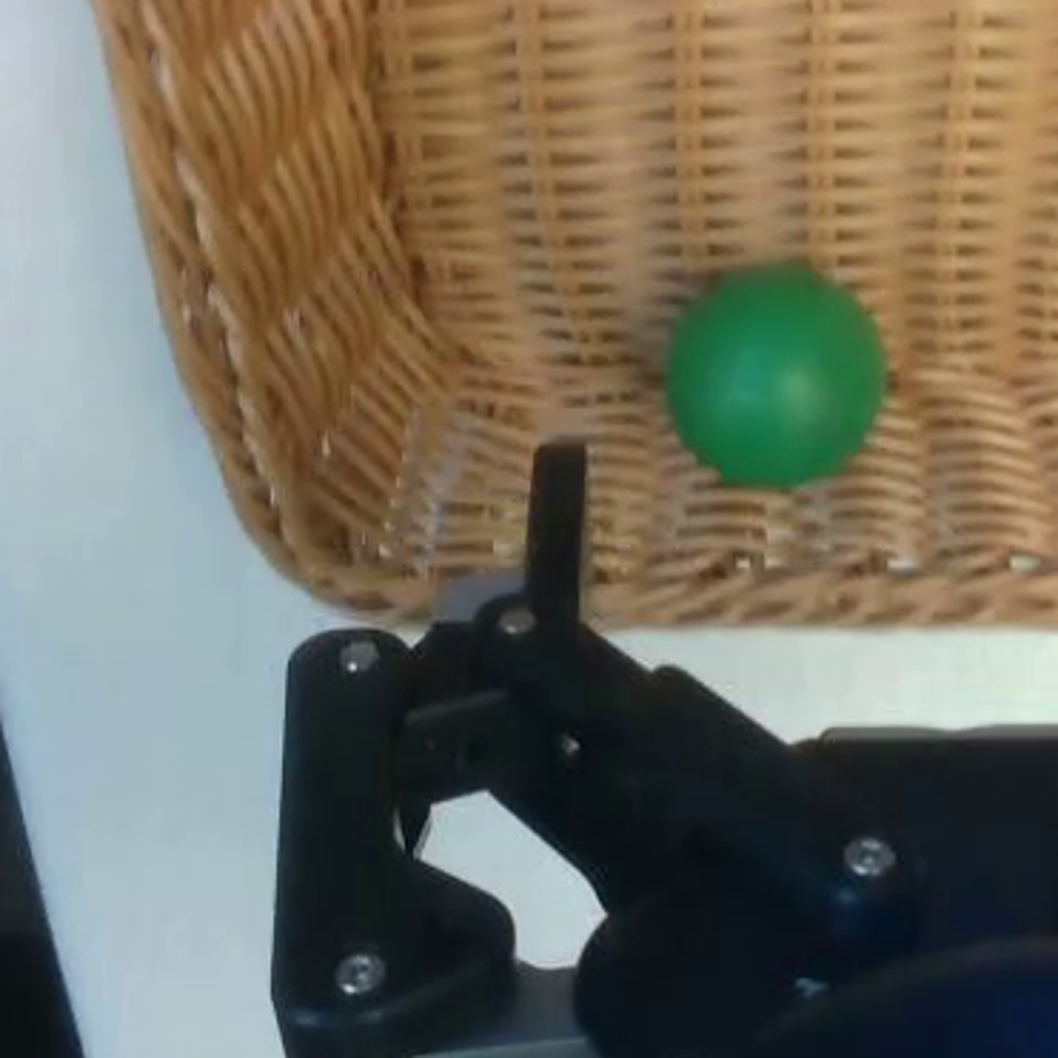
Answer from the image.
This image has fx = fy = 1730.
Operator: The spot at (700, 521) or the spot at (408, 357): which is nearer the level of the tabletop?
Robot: spot at (408, 357)
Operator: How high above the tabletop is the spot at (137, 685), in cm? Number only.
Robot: 0.0
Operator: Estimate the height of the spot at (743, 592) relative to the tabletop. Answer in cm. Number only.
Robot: 6.0
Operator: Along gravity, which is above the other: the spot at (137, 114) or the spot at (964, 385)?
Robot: spot at (137, 114)
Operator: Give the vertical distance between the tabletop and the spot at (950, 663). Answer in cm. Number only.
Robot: 0.0
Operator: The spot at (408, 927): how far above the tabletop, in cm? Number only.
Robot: 24.0
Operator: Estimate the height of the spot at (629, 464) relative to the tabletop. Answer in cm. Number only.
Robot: 3.1
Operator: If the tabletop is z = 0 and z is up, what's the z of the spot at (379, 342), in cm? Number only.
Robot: 2.1
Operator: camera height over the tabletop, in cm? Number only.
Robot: 34.7
